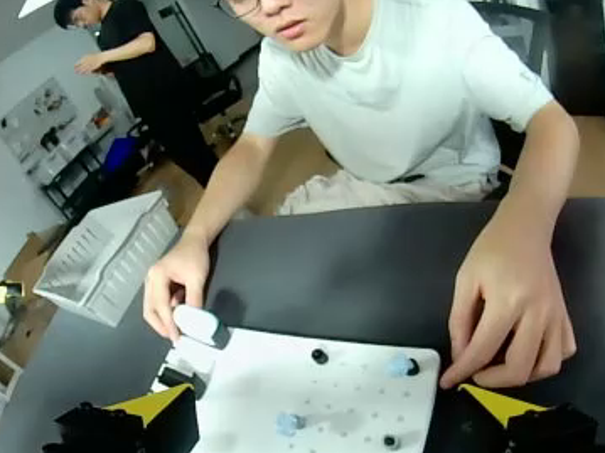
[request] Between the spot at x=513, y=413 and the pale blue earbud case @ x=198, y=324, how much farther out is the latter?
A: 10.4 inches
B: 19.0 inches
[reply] A
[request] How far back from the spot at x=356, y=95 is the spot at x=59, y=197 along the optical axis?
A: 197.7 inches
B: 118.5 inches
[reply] B
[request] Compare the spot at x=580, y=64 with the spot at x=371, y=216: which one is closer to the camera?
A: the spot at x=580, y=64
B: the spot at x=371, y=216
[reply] B
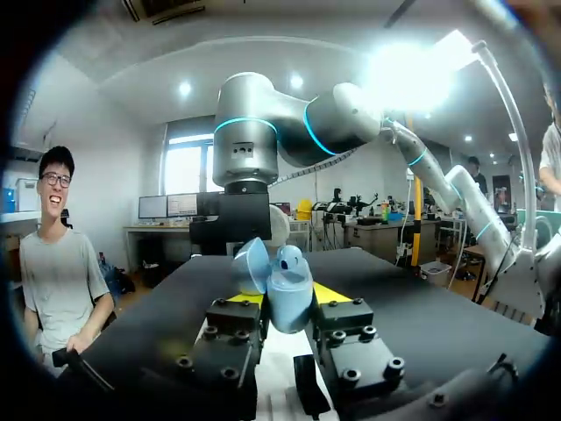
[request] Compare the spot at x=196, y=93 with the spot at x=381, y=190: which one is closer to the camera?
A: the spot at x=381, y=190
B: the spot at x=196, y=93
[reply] B
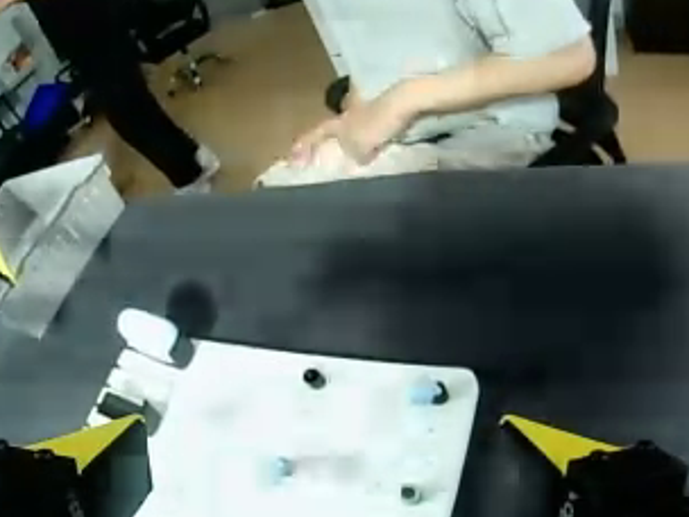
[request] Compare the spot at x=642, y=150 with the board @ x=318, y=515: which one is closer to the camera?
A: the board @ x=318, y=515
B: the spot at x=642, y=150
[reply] A
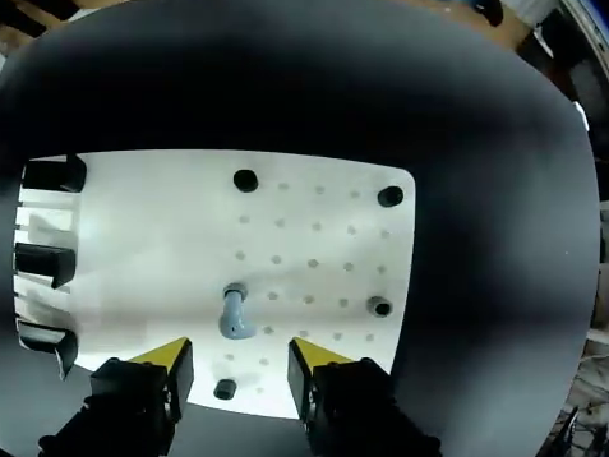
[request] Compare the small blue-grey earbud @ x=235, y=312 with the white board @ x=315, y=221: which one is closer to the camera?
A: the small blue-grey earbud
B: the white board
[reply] A
